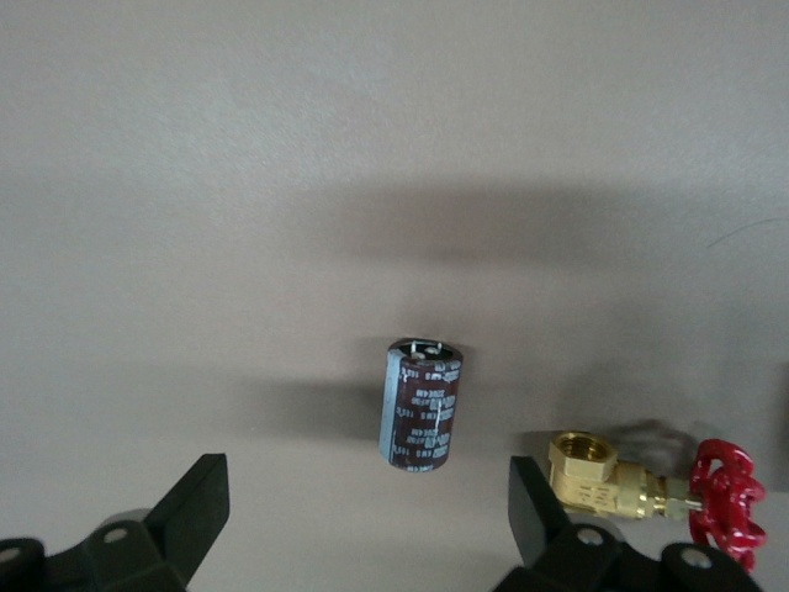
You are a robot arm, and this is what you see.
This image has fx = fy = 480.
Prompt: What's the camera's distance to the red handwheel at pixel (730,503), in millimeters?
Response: 168 millimeters from the camera.

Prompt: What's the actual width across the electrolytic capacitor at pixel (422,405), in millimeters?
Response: 28 millimeters, roughly.

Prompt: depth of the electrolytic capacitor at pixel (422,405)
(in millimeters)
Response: 182 millimeters, roughly.

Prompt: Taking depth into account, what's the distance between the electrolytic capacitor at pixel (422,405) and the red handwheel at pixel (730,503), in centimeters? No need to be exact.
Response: 11 centimeters

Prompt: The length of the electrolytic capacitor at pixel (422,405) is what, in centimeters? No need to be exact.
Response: I make the electrolytic capacitor at pixel (422,405) about 5 centimeters.

